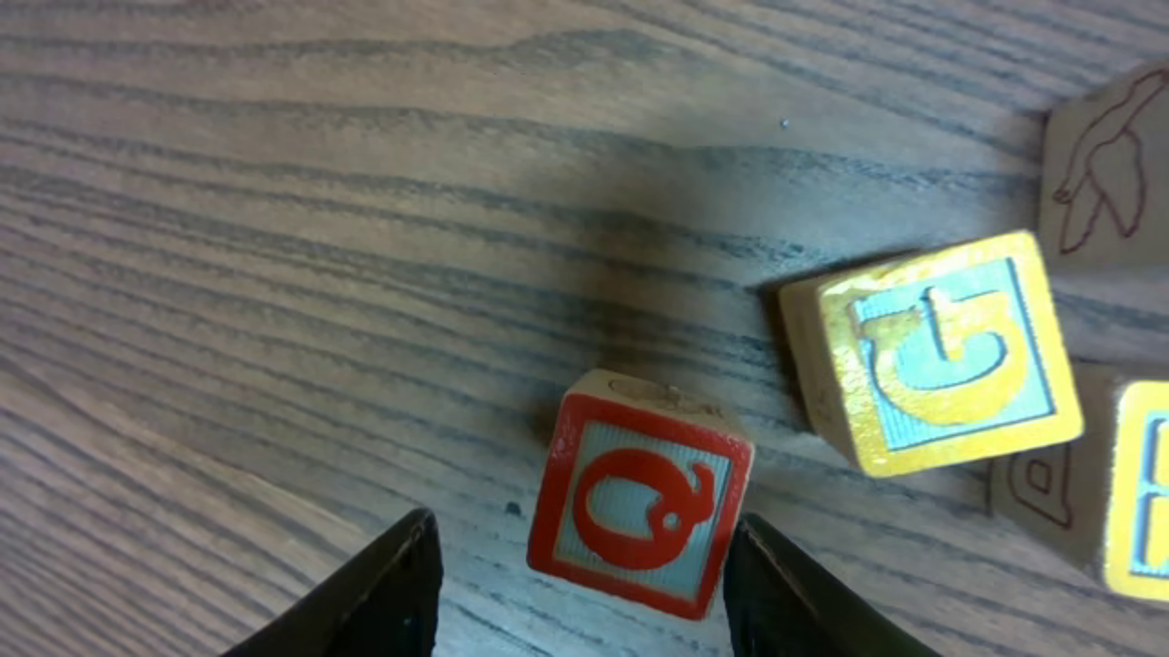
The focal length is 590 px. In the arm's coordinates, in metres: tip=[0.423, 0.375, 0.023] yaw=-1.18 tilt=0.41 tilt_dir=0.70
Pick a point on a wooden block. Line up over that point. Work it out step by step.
Wooden block: pixel (647, 468)
Where the gripper would land: (577, 543)
Error right in the image ≈ 0.011 m
Error up in the image ≈ 0.015 m
Image right, in the arm's axes = (cos(yaw), sin(yaw)) = (cos(-1.18), sin(-1.18)) = (0.381, -0.925)
Image up, in the arm's axes = (-sin(yaw), cos(yaw)) = (0.925, 0.381)
Move = error right · image right + error up · image up = 0.011 · (0.381, -0.925) + 0.015 · (0.925, 0.381) = (0.018, -0.004) m
Goal = tip + move = (0.423, 0.375) + (0.018, -0.004) = (0.441, 0.371) m
Length of the move = √(0.018² + (-0.004)²) = 0.018 m
Lined up already (within 0.02 m)? 0.018 < 0.02, so yes
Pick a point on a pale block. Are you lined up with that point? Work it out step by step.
Pale block: pixel (1105, 146)
Where the gripper would land: (577, 543)
Error right in the image ≈ 0.080 m
Error up in the image ≈ 0.063 m
Image right, in the arm's axes = (cos(yaw), sin(yaw)) = (cos(-1.18), sin(-1.18)) = (0.381, -0.925)
Image up, in the arm's axes = (-sin(yaw), cos(yaw)) = (0.925, 0.381)
Move = error right · image right + error up · image up = 0.080 · (0.381, -0.925) + 0.063 · (0.925, 0.381) = (0.089, -0.050) m
Goal = tip + move = (0.423, 0.375) + (0.089, -0.050) = (0.512, 0.325) m
Length of the move = √(0.089² + (-0.050)²) = 0.102 m
Lined up (within 0.02 m)? 0.102 ≥ 0.02, so no
